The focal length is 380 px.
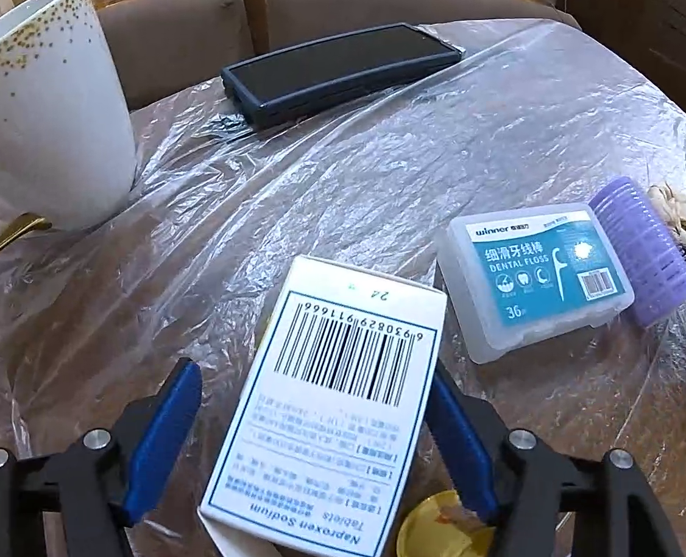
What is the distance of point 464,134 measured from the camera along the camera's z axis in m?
0.193

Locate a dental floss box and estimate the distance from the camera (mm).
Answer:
(535, 279), 121 mm

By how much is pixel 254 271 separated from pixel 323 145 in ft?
0.261

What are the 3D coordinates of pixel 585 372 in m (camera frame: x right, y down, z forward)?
(0.101, 0.038, 0.128)

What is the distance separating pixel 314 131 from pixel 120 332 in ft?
0.458

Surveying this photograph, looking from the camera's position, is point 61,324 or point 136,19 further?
point 136,19

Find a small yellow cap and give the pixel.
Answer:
[439, 546]

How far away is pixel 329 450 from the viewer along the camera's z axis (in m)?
0.065

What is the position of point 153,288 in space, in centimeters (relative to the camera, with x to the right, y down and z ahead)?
(-8.0, 0.5, 14.4)

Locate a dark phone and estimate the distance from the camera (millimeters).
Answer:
(342, 66), 201 millimeters

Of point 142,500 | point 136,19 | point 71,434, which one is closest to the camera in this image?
point 142,500

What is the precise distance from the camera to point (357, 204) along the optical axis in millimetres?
167

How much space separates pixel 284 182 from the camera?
17.2 cm

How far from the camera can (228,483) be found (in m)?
0.061

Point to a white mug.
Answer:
[49, 120]

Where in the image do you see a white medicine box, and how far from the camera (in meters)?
(329, 407), 0.069 meters

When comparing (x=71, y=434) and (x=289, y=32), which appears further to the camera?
(x=289, y=32)

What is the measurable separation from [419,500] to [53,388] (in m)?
0.151

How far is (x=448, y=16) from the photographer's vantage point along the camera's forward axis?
790mm

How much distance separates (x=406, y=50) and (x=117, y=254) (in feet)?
0.706

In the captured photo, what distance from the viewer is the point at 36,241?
154 mm

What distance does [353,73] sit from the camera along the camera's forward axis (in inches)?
7.76
